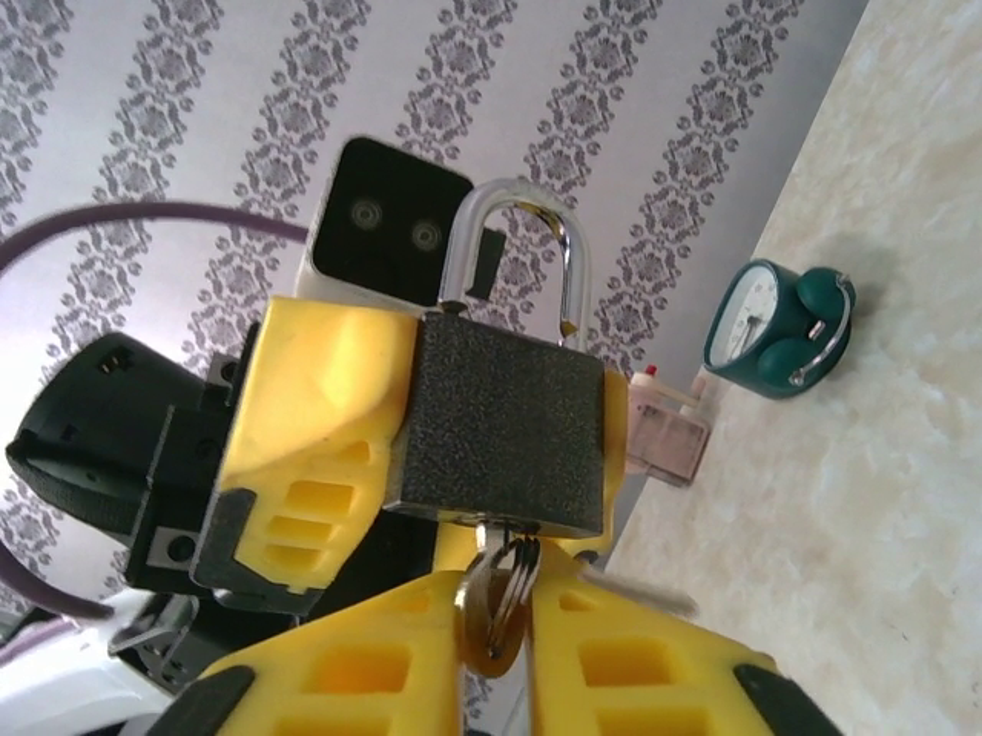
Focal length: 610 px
If you crop this photo from the bottom edge upward, is the brass key at pixel 494,615 the last of the two to be cut away, compared with the padlock?
Answer: no
If the picture were mirrored top-to-bottom, would the padlock then sit nearer the top edge than the brass key at pixel 494,615?
Answer: no
